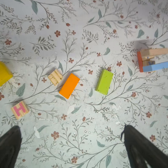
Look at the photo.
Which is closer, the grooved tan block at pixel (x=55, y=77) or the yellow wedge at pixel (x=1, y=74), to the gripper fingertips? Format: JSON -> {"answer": "grooved tan block"}
